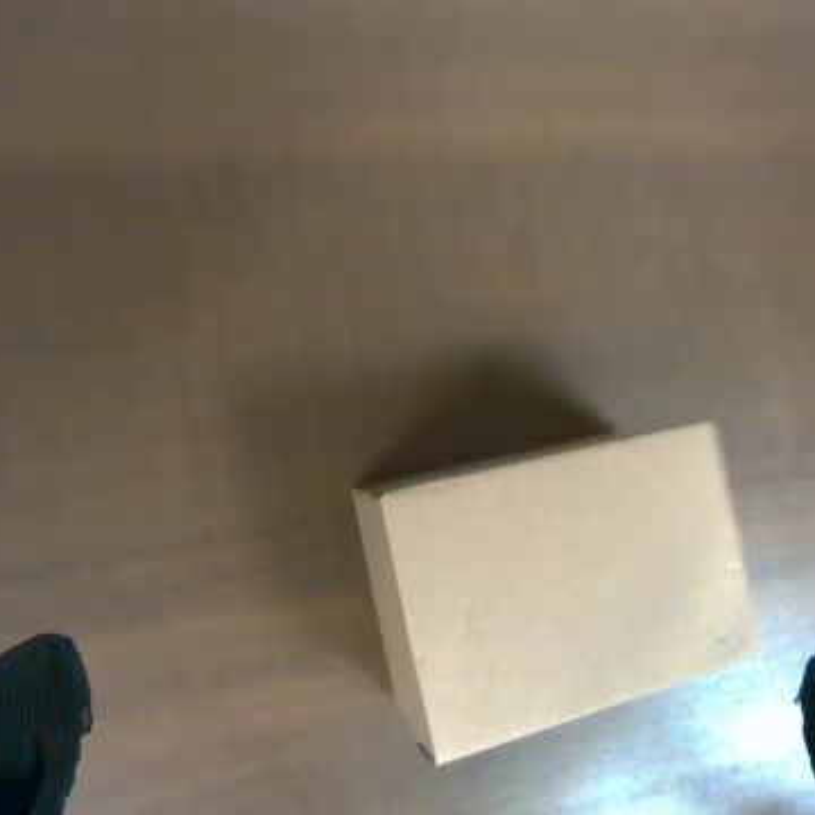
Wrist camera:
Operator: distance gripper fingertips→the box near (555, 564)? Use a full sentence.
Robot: The box near (555, 564) lies roughly 29.6 centimetres from the fingertips.
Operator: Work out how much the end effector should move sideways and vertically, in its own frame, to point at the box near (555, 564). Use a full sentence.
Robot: The alignment correction needed for the box near (555, 564) in the tool frame is 5.2 centimetres right and 16.9 centimetres down.
